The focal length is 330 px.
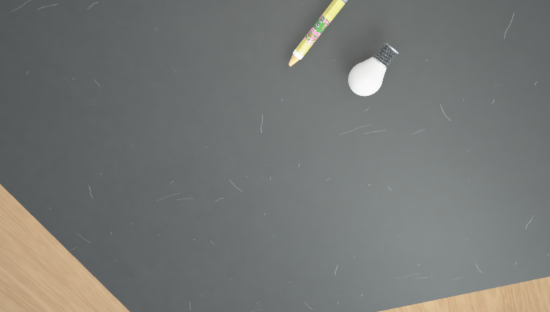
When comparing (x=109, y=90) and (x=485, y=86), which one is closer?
(x=485, y=86)

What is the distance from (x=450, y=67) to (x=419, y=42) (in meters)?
0.042

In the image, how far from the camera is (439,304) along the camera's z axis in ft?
4.824

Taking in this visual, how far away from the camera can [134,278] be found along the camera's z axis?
53.4 centimetres

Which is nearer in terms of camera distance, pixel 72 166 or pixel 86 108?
pixel 86 108

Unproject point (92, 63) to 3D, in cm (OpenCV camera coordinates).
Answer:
(-19.6, -9.9, 35.9)

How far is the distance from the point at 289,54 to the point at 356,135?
0.389 feet

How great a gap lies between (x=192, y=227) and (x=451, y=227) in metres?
0.350

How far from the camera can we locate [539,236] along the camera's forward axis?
44.1 cm

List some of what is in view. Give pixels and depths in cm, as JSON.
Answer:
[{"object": "pencil", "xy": [320, 26], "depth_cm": 31.8}, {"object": "bulb", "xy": [371, 72], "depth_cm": 31.8}]

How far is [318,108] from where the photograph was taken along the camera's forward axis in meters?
0.370

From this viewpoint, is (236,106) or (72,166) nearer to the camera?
(236,106)

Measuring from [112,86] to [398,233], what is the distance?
40.1cm

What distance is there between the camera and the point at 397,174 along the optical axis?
40.6cm

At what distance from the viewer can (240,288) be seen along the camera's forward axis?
0.530 metres

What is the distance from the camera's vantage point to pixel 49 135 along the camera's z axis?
40.8 centimetres

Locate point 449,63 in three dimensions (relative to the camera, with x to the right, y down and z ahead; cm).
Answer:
(17.4, -9.2, 33.7)

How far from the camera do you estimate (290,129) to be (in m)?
0.384
